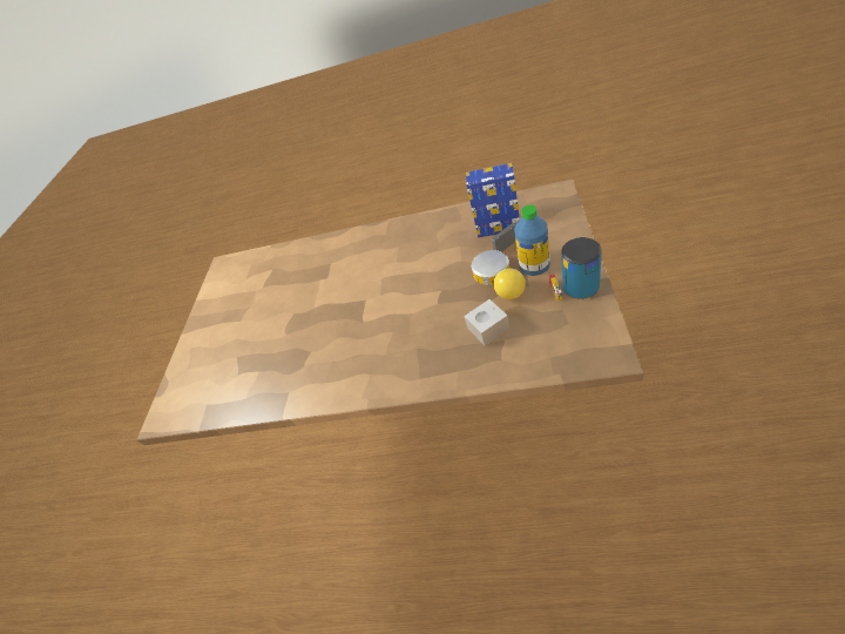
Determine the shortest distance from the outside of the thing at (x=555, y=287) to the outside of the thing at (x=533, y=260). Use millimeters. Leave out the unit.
31
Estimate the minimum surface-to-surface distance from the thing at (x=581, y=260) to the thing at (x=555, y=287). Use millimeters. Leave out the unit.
10
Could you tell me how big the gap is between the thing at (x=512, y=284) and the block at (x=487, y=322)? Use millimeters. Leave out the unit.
28
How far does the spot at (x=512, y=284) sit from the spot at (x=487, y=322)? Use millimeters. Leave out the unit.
100
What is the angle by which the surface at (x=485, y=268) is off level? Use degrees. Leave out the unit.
1
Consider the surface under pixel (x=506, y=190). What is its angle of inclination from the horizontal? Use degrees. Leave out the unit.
90
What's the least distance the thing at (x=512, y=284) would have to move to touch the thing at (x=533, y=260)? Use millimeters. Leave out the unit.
31
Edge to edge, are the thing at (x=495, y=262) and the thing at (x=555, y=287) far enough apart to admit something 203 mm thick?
nope
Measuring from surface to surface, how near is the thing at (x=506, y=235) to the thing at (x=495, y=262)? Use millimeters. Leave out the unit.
12
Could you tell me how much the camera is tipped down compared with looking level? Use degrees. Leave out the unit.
48
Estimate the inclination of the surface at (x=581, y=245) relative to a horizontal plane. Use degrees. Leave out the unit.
0
